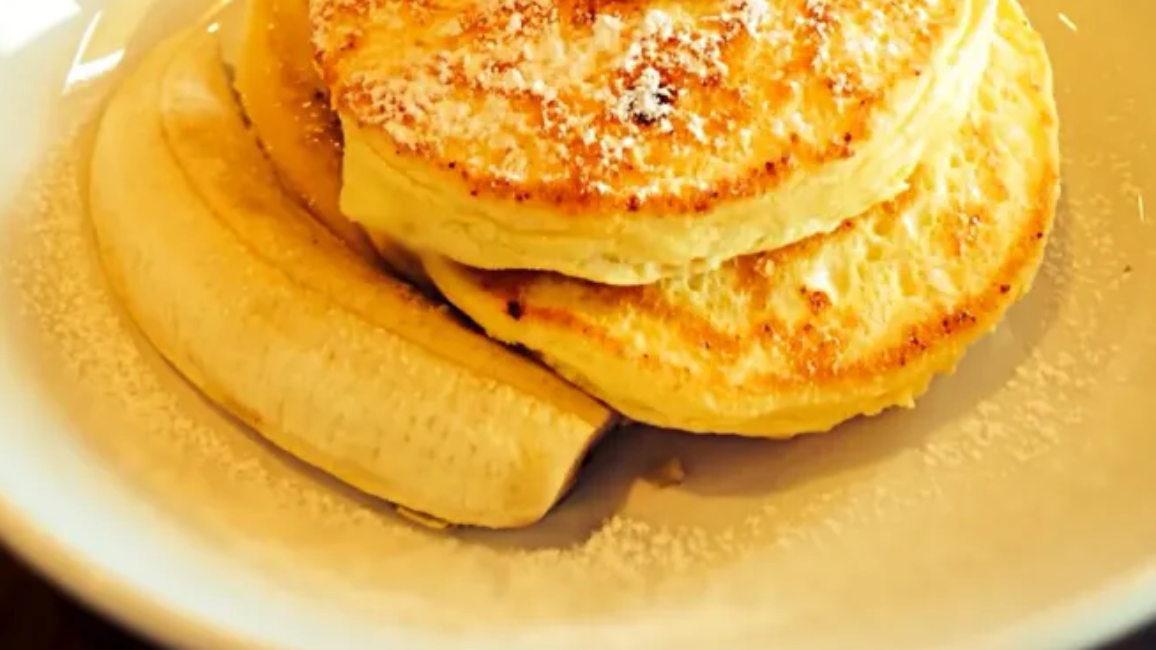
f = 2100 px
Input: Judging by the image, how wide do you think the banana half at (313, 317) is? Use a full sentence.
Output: The banana half at (313, 317) is approximately 3.3cm in width.
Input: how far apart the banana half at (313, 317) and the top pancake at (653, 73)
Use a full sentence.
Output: The real-world distance between the banana half at (313, 317) and the top pancake at (653, 73) is approximately 7.0cm.
